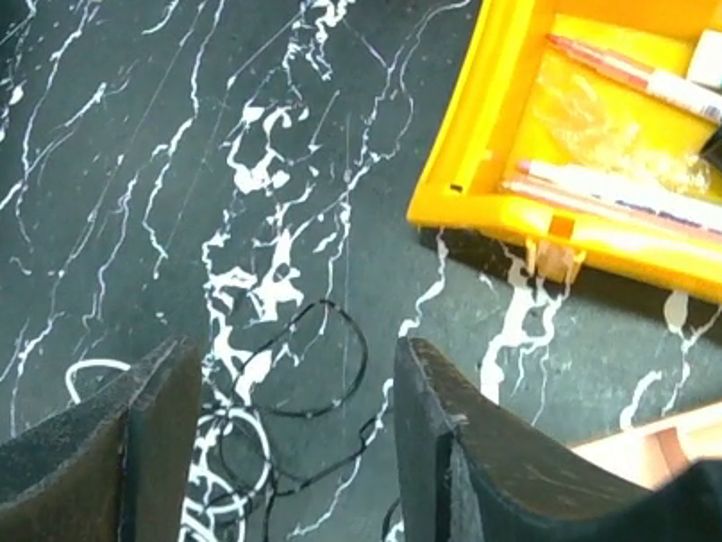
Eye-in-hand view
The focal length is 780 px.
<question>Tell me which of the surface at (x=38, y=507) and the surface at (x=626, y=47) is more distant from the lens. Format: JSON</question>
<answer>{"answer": "surface at (x=626, y=47)"}</answer>
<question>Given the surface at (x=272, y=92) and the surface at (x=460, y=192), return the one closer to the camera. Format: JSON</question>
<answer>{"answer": "surface at (x=460, y=192)"}</answer>
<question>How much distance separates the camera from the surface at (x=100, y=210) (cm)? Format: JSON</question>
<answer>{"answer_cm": 35.4}</answer>
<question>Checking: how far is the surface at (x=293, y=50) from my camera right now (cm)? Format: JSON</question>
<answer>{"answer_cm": 34.8}</answer>
